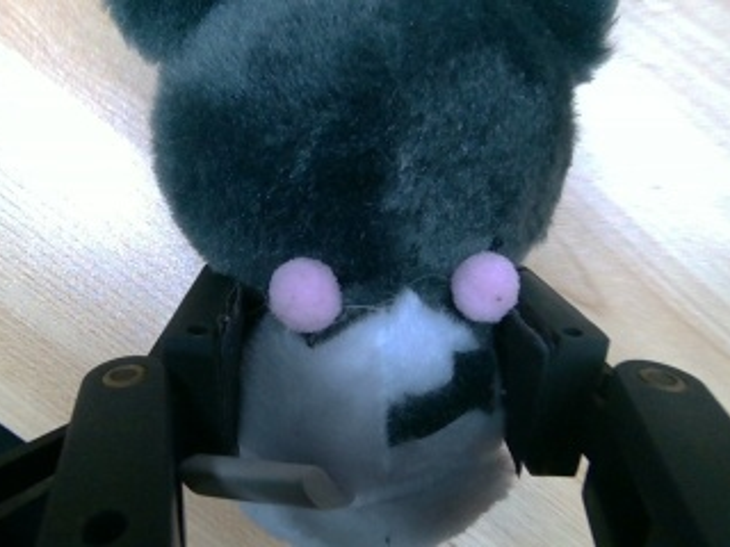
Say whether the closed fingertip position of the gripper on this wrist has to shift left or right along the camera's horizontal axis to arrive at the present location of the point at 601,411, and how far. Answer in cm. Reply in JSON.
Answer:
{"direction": "right", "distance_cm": 3.5}

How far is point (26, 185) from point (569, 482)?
17.3cm

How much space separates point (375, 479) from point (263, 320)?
31mm

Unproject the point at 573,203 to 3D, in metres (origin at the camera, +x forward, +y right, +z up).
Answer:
(0.134, 0.054, 0.018)

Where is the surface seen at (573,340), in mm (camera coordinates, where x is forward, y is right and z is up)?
(74, 30, -10)

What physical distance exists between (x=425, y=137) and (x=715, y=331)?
11.7cm

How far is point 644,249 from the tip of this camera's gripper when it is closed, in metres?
0.08

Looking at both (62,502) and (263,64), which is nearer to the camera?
(62,502)

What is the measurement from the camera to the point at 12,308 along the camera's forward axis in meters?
0.13

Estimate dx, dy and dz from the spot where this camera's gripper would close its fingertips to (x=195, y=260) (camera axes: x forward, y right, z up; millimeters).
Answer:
(19, -45, 10)

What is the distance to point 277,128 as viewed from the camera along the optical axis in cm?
6.8

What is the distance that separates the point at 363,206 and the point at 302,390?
1.15 inches

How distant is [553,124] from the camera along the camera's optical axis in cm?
7.4

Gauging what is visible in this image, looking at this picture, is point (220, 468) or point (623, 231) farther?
point (623, 231)

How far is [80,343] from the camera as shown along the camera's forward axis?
13.5cm

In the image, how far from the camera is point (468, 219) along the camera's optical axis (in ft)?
0.24

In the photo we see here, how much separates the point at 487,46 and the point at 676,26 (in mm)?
89

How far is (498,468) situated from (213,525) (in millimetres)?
103

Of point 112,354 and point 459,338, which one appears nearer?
point 459,338

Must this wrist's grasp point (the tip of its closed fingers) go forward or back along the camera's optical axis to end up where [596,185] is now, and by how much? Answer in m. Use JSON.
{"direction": "forward", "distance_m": 0.021}

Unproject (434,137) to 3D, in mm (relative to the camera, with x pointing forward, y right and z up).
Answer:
(68, 9, 18)

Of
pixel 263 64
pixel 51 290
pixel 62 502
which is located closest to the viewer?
pixel 62 502

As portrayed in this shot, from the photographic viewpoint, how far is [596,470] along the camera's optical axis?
0.239ft

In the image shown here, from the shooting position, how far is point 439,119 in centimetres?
6.8

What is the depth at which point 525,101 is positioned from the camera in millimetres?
70

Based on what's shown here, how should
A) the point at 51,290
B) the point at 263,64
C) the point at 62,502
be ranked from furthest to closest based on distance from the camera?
the point at 51,290
the point at 263,64
the point at 62,502

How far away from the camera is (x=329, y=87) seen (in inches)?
2.61
